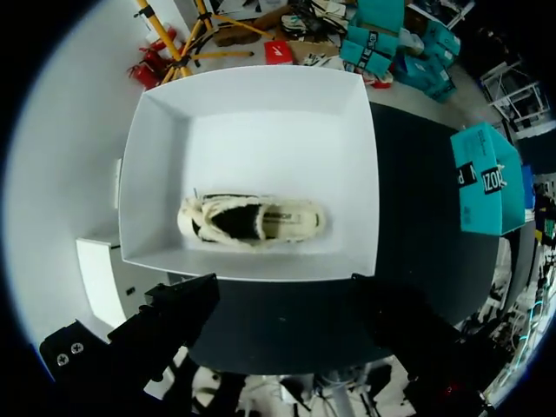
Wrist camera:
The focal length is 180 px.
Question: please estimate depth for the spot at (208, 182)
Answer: Somewhere near 34.1 centimeters.

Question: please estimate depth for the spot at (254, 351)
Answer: Somewhere near 34.6 centimeters.

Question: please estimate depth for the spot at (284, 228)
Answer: Somewhere near 31.4 centimeters.

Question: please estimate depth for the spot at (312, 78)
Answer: Somewhere near 22.8 centimeters.

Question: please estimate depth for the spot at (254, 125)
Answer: Somewhere near 34.1 centimeters.

